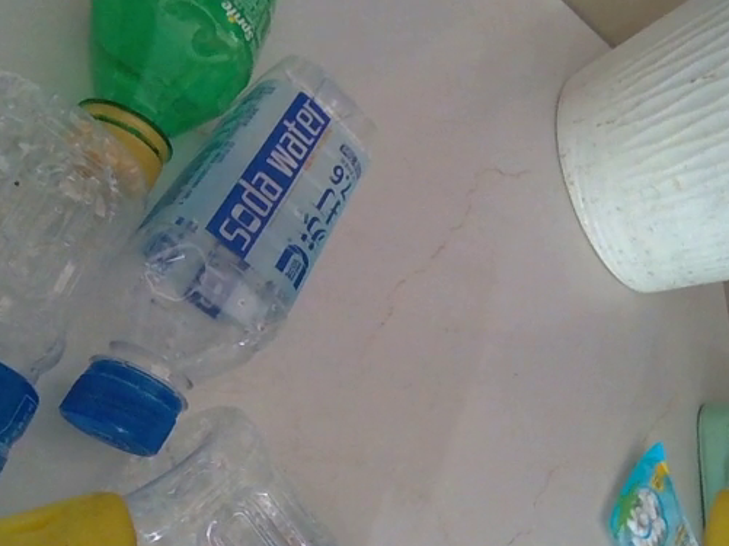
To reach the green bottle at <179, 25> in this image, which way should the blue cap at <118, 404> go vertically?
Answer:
Up
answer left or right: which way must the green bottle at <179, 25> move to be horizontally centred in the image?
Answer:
Right
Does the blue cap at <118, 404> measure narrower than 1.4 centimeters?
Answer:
No
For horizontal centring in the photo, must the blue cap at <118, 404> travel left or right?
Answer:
Right
